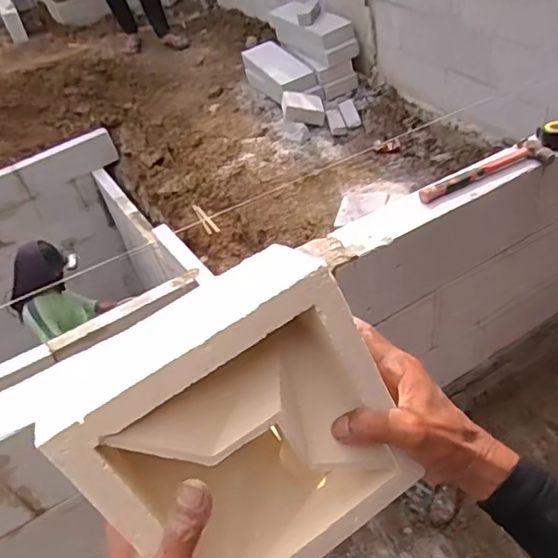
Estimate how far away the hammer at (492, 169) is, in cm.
115.7
